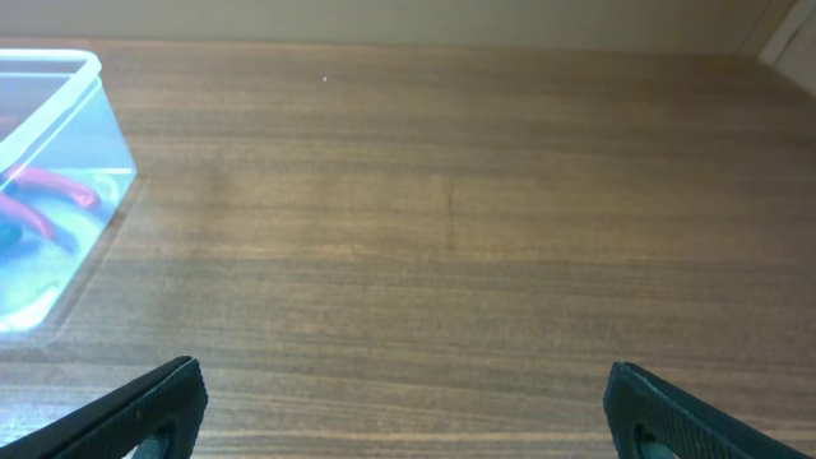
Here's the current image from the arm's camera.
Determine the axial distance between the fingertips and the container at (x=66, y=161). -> 20.1 centimeters.
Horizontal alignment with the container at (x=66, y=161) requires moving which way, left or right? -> Left.
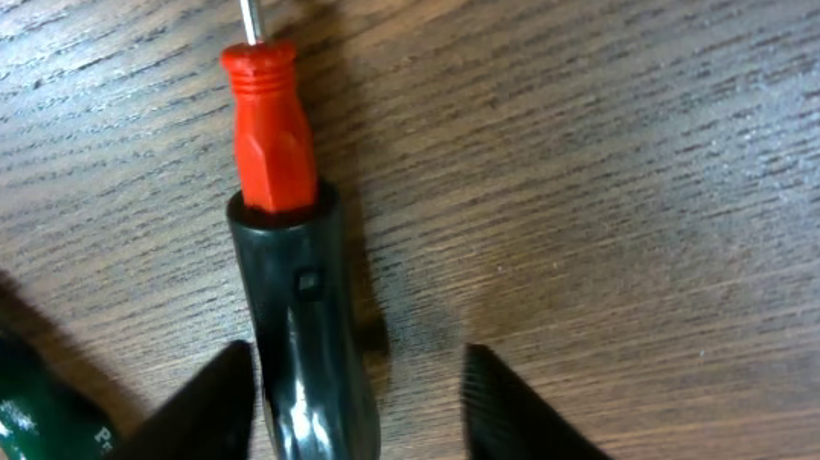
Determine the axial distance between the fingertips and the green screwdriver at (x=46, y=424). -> 0.6 centimeters.
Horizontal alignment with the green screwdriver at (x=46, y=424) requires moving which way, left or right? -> Left.
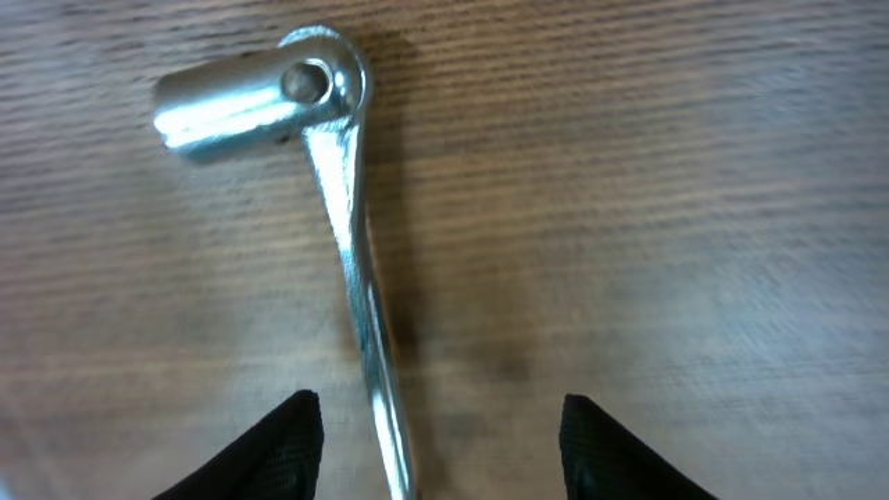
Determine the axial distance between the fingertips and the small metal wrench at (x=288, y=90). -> 0.6 centimeters.
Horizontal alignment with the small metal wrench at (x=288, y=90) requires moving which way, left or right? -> Left.
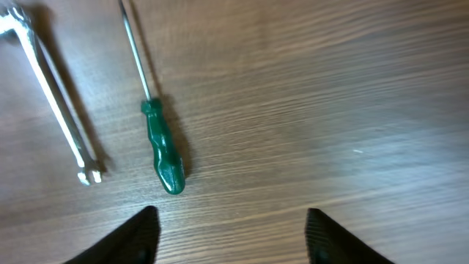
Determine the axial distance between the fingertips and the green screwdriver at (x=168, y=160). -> 7.4 centimeters.
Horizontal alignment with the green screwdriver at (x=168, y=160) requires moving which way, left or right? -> Left.
